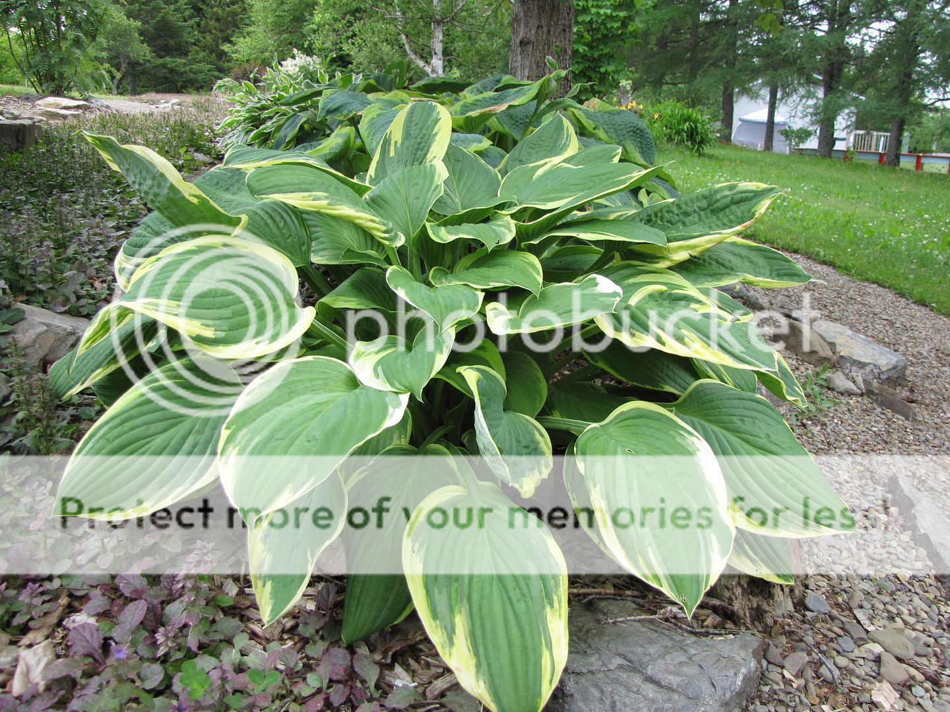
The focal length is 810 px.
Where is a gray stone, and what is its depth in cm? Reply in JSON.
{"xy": [846, 351], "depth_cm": 236.2}
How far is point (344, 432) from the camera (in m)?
1.643
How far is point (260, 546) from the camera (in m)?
1.698
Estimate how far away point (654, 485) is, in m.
1.682
